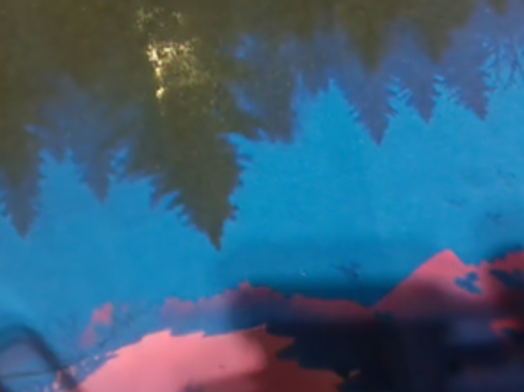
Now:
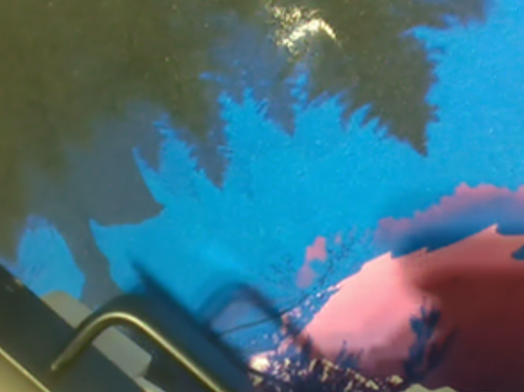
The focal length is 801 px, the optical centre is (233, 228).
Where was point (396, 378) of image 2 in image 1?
out of view
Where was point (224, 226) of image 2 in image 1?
[19, 274]
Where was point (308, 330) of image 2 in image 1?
[79, 390]
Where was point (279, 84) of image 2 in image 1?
[100, 153]
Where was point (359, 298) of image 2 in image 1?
[133, 367]
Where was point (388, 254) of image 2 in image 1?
[167, 331]
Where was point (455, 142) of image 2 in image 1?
[246, 242]
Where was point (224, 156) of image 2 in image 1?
[33, 209]
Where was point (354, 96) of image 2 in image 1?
[166, 181]
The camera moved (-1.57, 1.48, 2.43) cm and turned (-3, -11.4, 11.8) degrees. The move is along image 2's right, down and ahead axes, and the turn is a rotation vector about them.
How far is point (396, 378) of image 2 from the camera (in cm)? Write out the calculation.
Same point in image 1: out of view, so can't triangulate
Depth ≈ 36.1 cm
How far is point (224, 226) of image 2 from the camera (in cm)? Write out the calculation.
Same point in image 1: (19, 274)
Lens distortion: small
With the camera's turn undone = (19, 274) rotated by (3, 11.4, -11.8) degrees = (192, 257)
Parallax in x = 192 - 224 = -32 px
Pixels from centre = 192 - 233 = -41 px
Depth = (focal length · move right - pixels from centre · move ahead) / parallax = (801 · (-1.57) - (-41) · 2.43) / (-32) = (-1257.57 - (-99.63)) / (-32) = -1157.94 / (-32) = 36.2 cm
